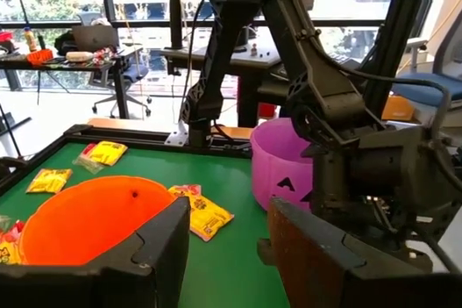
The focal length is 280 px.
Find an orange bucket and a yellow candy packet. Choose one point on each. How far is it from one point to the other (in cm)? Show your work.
Orange bucket: at (95, 213), depth ~ 38.2 cm
Yellow candy packet: at (210, 218), depth ~ 49.5 cm
Gap across the image ~ 16.4 cm
Depth gap = 49.5 - 38.2 = 11.3 cm
Straight-line distance = sqrt(gap across the image**2 + depth gap**2) = sqrt(16.4**2 + 11.3**2) = 19.9 cm
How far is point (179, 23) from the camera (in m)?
1.08
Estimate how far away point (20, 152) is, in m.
2.48
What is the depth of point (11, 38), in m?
2.43
